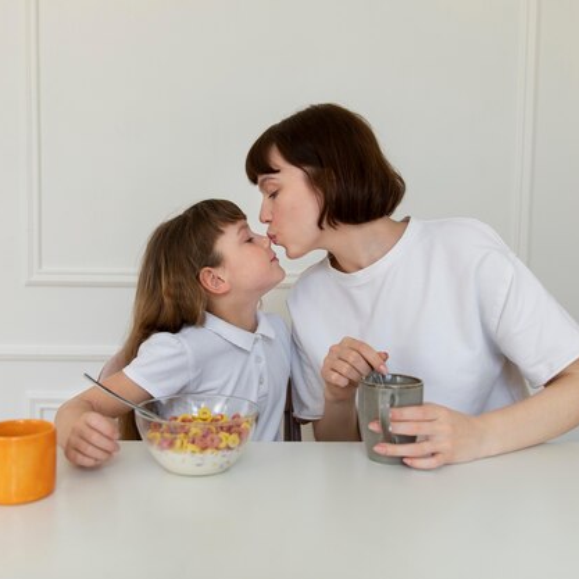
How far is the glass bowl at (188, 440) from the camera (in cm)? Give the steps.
Edge pixels: (135, 419), (256, 419)
True size: about 15.4 cm
Size in the image = 256 - 135 = 121 px
Focal length: about 690 px
Depth = focal length * true size / size in the image = 690 * 15.4 / 121 = 87.8 cm
